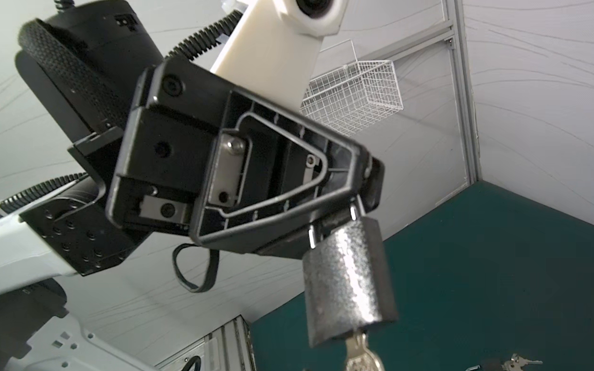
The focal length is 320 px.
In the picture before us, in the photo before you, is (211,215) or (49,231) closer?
(211,215)

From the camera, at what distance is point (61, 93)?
211mm

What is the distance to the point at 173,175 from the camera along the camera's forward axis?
0.147 meters

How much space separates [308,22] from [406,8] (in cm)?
65.1

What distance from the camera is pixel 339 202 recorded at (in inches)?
3.92

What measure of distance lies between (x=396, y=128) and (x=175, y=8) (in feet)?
1.591

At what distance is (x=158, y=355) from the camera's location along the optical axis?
764 millimetres

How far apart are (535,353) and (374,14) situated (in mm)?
665

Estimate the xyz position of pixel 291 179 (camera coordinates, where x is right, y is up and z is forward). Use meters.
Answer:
(-0.001, 0.002, 0.148)

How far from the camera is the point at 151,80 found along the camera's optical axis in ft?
0.483

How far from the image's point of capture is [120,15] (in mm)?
210

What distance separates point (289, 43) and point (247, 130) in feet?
0.186

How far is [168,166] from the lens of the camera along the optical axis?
0.478 ft

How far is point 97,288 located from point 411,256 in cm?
63.9

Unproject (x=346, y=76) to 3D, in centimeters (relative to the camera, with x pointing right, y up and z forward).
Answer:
(11.0, 21.1, 68.5)

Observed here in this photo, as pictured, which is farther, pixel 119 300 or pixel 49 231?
pixel 119 300

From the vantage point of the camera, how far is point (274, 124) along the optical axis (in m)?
0.129

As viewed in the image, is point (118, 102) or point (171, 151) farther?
point (118, 102)

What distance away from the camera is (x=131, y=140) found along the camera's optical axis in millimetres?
143

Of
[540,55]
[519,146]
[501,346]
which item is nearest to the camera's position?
[501,346]

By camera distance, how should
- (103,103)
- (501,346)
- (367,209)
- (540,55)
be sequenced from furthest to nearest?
(540,55) > (501,346) > (103,103) > (367,209)

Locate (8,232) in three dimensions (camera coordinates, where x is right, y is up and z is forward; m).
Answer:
(-0.187, -0.032, 0.260)

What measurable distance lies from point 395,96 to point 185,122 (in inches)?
21.91
